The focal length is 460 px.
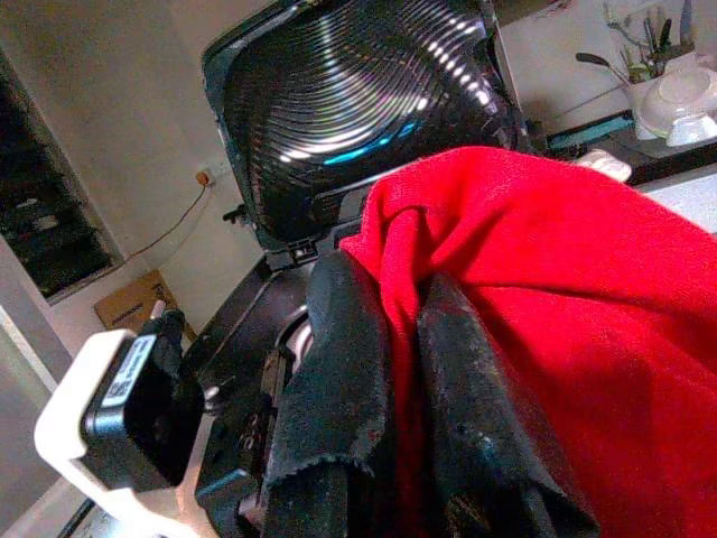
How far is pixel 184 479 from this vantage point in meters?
0.141

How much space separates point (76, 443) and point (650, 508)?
0.446ft

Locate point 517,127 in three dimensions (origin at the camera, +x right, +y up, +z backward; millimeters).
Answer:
(227, 189, -630)

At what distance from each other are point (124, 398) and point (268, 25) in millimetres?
682

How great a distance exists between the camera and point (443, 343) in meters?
0.069

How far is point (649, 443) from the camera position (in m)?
0.083

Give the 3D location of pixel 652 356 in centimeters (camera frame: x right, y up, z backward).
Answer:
(5.9, -1.9, -8.8)

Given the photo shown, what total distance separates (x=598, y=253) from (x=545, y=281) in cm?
1.2

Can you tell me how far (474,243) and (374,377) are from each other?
0.143 ft

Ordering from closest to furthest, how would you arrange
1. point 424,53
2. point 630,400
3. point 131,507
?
point 630,400
point 131,507
point 424,53

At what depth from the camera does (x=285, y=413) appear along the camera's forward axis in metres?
0.061

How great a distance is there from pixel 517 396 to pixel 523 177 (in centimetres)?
4.9

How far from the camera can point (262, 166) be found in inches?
29.79

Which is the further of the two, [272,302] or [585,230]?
[272,302]

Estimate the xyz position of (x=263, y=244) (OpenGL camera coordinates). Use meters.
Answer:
(-0.166, 0.031, -0.821)

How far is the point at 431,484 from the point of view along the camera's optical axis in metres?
0.064

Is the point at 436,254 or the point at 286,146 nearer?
the point at 436,254

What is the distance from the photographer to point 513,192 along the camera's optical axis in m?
0.093

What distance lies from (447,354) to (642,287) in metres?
0.054

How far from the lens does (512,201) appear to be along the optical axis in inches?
3.70

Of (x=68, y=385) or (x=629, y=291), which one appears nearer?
(x=629, y=291)

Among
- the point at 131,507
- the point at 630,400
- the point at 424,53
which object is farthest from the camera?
the point at 424,53

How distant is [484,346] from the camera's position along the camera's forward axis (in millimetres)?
68
